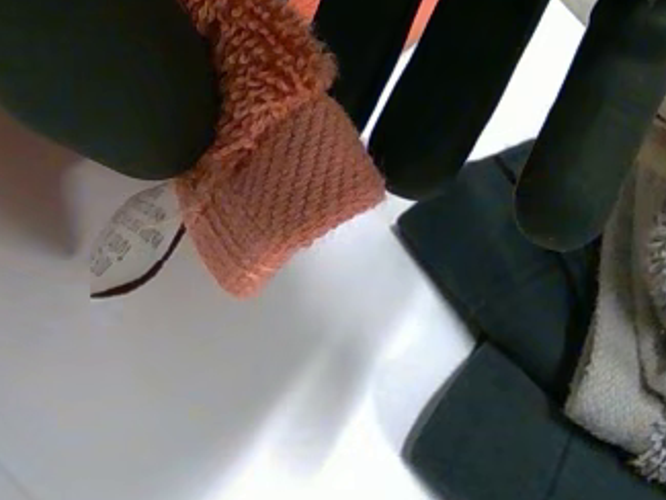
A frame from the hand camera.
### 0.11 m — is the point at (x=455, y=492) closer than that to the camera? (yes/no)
no

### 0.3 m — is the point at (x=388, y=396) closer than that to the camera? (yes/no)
yes

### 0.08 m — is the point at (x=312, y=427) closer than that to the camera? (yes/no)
no

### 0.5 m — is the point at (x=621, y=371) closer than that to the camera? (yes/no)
yes

